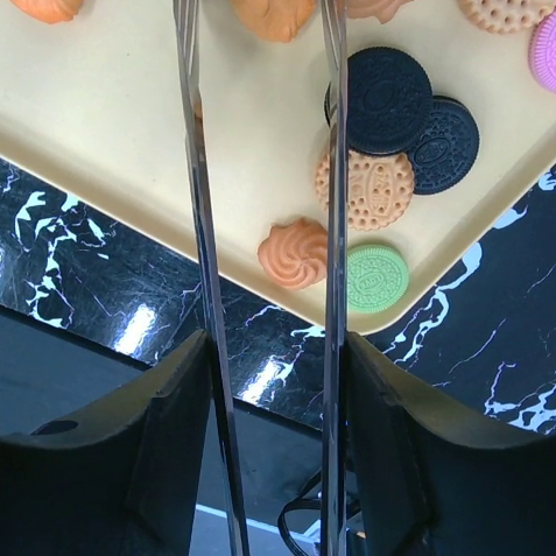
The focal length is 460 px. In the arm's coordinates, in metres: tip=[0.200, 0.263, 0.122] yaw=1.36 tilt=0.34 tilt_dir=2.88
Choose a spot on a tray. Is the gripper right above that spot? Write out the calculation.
Tray: pixel (75, 100)
Where the gripper would land: (274, 212)
Gap right in the image ≈ -0.092 m
Gap up in the image ≈ 0.058 m
Image right, in the arm's axes = (cos(yaw), sin(yaw)) = (cos(1.36), sin(1.36)) = (0.209, 0.978)
Image up, in the arm's axes = (-sin(yaw), cos(yaw)) = (-0.978, 0.209)
Move = gap right × image right + gap up × image up = -0.092 × (0.209, 0.978) + 0.058 × (-0.978, 0.209) = (-0.076, -0.078) m
New position = tip + move = (0.200, 0.263) + (-0.076, -0.078) = (0.124, 0.185) m
Distance to move = √((-0.076)² + (-0.078)²) = 0.109 m
Lined up (within 0.02 m)? 0.109 ≥ 0.02, so no
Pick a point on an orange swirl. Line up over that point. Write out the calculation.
Orange swirl: pixel (293, 255)
Where the gripper would land: (274, 212)
Gap right in the image ≈ 0.009 m
Gap up in the image ≈ -0.020 m
Image right, in the arm's axes = (cos(yaw), sin(yaw)) = (cos(1.36), sin(1.36)) = (0.209, 0.978)
Image up, in the arm's axes = (-sin(yaw), cos(yaw)) = (-0.978, 0.209)
Move = gap right × image right + gap up × image up = 0.009 × (0.209, 0.978) + (-0.020) × (-0.978, 0.209) = (0.021, 0.005) m
New position = tip + move = (0.200, 0.263) + (0.021, 0.005) = (0.221, 0.268) m
Distance to move = √(0.021² + 0.005²) = 0.022 m
Lined up to begin with (within 0.02 m)? 0.022 ≥ 0.02, so no
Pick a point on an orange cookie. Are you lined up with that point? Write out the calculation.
Orange cookie: pixel (381, 180)
Where the gripper would land: (274, 212)
Gap right in the image ≈ 0.050 m
Gap up in the image ≈ 0.024 m
Image right, in the arm's axes = (cos(yaw), sin(yaw)) = (cos(1.36), sin(1.36)) = (0.209, 0.978)
Image up, in the arm's axes = (-sin(yaw), cos(yaw)) = (-0.978, 0.209)
Move = gap right × image right + gap up × image up = 0.050 × (0.209, 0.978) + 0.024 × (-0.978, 0.209) = (-0.013, 0.054) m
New position = tip + move = (0.200, 0.263) + (-0.013, 0.054) = (0.187, 0.317) m
Distance to move = √((-0.013)² + 0.054²) = 0.056 m
Lined up (within 0.02 m)? 0.056 ≥ 0.02, so no
